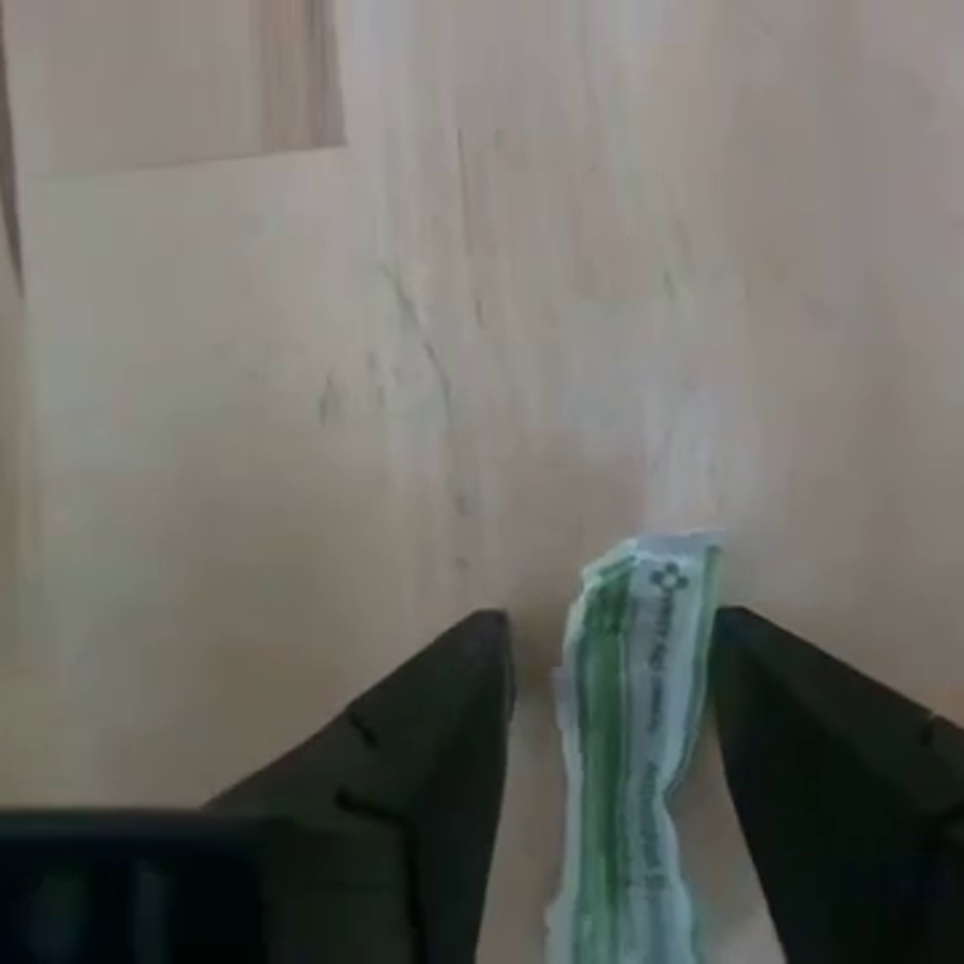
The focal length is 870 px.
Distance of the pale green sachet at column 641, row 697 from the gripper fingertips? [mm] Around 8 millimetres, I'd say.
